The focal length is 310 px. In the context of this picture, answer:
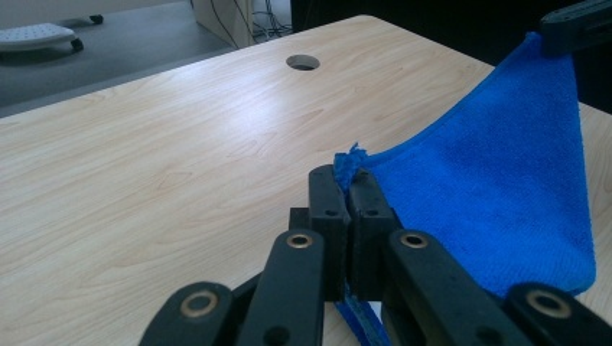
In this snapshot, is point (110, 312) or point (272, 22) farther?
point (272, 22)

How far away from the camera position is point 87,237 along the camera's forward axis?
23.5 cm

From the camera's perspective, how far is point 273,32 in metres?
1.799

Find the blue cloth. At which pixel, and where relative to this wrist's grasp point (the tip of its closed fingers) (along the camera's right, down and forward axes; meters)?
(497,195), offset (0.110, 0.008, 0.082)

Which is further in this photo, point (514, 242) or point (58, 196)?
point (58, 196)

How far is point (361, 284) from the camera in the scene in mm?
80

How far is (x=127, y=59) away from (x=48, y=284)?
1668mm

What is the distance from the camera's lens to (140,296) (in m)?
0.208

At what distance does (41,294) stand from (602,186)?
0.502m

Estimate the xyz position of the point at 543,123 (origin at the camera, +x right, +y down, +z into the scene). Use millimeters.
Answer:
(154, -32, 200)

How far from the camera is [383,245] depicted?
7.4 centimetres

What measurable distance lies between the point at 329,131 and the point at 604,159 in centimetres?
31.7

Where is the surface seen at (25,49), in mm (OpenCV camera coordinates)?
(-1286, -564, 1428)

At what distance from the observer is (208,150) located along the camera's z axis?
0.312 meters

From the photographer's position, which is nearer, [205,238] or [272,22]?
[205,238]

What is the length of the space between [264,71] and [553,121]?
334 mm

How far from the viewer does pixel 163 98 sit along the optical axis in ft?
1.205

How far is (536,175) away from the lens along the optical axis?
7.74 inches
